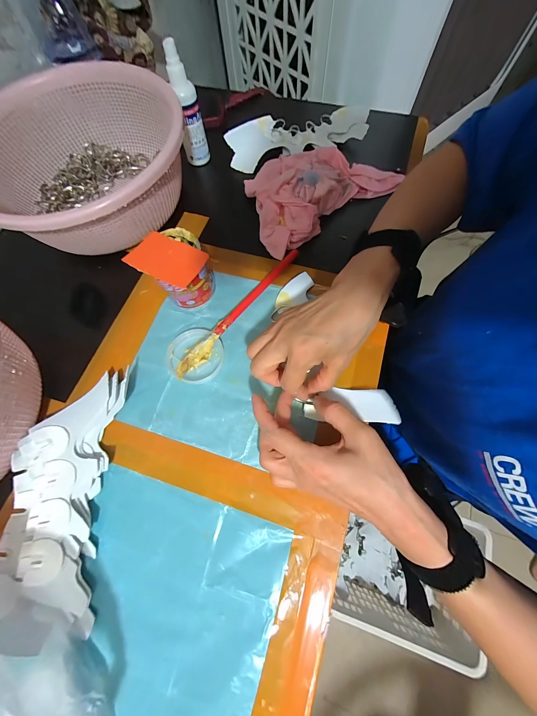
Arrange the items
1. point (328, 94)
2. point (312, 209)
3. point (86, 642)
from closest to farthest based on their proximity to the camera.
point (86, 642) < point (312, 209) < point (328, 94)

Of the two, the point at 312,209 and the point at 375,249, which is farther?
the point at 312,209

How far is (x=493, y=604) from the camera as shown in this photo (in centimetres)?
18.9

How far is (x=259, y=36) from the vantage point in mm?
596

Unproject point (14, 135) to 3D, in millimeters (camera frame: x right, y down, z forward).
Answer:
(-381, -332, 378)

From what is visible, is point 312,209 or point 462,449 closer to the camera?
point 462,449

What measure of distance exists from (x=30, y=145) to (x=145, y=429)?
18.93 inches

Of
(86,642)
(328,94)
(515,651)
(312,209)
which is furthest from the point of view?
(328,94)

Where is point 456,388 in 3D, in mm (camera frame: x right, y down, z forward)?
(164, 26, 220)

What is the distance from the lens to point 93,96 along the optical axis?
373 mm

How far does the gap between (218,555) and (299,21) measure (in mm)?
918

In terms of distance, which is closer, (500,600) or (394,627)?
(500,600)

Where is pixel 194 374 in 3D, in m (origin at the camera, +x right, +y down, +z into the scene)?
(-0.088, 0.020, 0.301)

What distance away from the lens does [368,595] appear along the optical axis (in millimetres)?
747

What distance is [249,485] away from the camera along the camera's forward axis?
26.4 cm

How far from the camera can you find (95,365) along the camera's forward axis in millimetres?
311

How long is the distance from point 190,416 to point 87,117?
1.609 ft

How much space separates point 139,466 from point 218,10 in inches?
41.70

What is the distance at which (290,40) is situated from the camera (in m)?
0.54

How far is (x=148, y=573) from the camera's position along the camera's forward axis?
9.53 inches

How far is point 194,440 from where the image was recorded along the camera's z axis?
0.28 m

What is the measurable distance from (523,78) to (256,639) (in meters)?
1.68

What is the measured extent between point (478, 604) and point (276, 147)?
594mm
